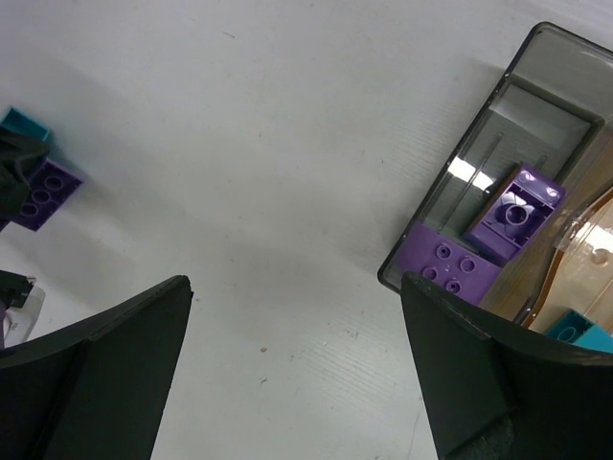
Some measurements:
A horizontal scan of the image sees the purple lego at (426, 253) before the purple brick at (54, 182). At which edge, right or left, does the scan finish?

left

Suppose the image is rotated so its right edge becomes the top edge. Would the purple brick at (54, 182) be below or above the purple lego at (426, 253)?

below

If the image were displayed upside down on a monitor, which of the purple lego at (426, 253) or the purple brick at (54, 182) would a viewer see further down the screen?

the purple brick

